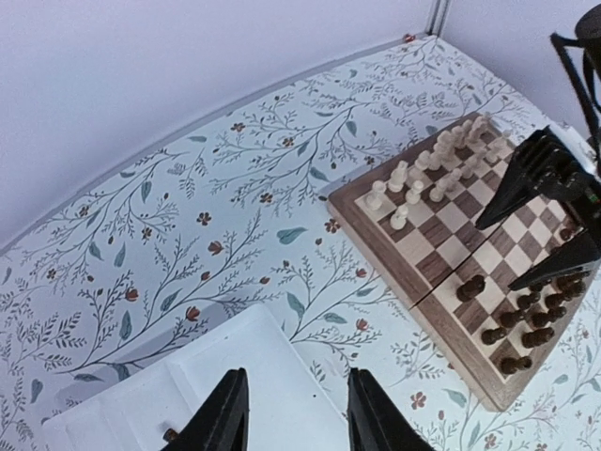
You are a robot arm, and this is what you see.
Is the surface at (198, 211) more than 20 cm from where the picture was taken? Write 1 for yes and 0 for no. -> 1
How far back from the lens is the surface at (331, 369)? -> 27.0 cm
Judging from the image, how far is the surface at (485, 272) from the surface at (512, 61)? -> 49.6 cm
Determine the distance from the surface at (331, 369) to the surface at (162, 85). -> 39.0 cm
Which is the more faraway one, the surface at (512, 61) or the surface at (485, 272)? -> The surface at (512, 61)
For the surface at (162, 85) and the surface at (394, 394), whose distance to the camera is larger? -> The surface at (162, 85)
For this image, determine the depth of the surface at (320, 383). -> 26.4 cm
